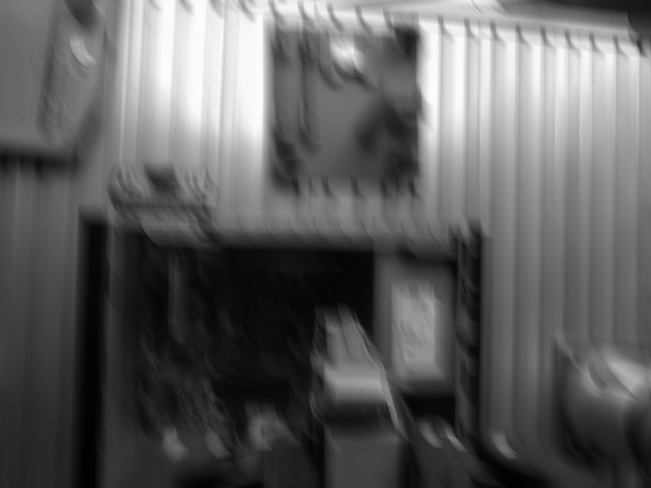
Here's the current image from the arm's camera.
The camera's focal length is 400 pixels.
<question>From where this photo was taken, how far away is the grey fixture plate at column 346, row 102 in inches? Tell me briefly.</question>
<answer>The camera is 21.2 inches from the grey fixture plate at column 346, row 102.</answer>
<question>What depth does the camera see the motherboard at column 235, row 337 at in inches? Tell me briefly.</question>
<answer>It's 19.6 inches away.</answer>
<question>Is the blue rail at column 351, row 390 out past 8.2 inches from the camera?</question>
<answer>no</answer>
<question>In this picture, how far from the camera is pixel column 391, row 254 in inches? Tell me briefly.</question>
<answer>About 15.1 inches.</answer>
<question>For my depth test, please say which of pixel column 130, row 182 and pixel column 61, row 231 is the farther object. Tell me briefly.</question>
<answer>That's pixel column 61, row 231.</answer>
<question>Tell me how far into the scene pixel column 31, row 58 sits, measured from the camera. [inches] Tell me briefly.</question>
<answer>Roughly 18.3 inches from the viewpoint.</answer>
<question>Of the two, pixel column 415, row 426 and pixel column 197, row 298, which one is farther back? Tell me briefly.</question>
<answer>pixel column 197, row 298</answer>
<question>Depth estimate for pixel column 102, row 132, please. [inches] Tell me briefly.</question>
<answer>Estimated at 19.7 inches.</answer>
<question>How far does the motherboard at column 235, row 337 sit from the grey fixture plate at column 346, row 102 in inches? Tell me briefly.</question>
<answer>Best guess: 13.3 inches.</answer>
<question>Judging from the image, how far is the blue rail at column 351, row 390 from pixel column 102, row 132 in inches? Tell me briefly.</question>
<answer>I'd say 20.4 inches.</answer>
